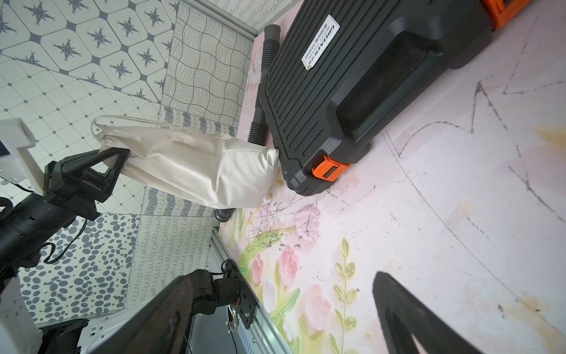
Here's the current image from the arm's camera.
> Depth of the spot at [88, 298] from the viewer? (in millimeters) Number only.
633
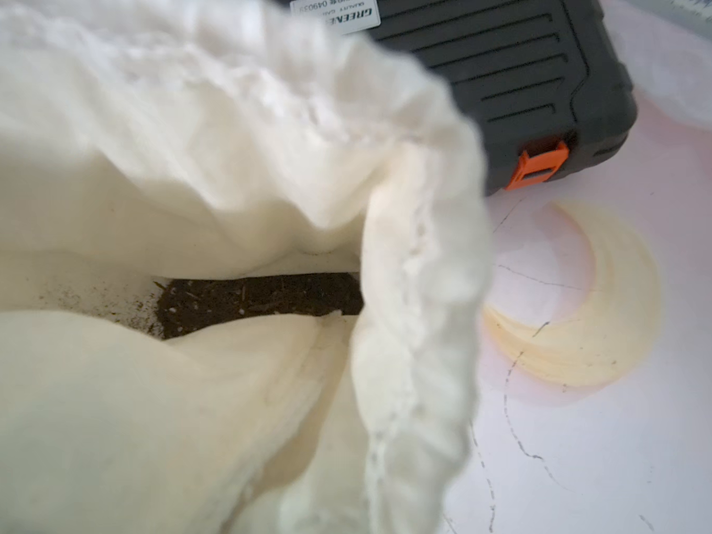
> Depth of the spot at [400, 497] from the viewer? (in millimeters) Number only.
69
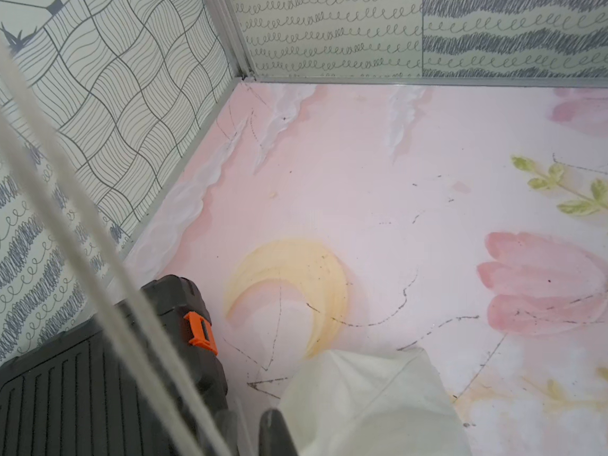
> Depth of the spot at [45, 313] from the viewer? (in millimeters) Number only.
445
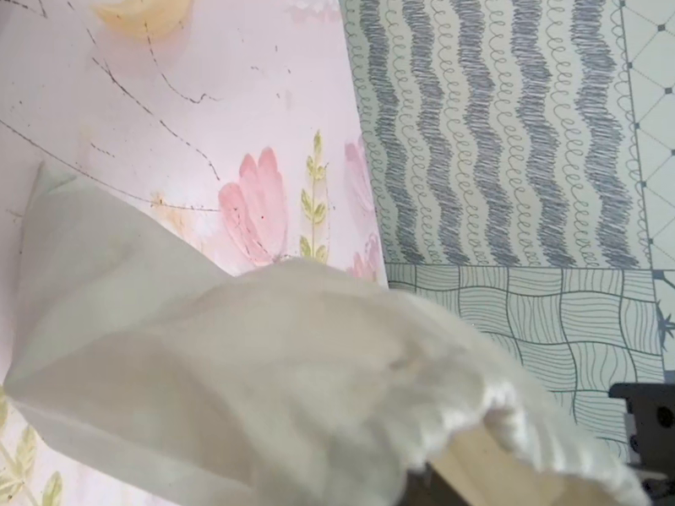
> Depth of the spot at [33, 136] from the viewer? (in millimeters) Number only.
300
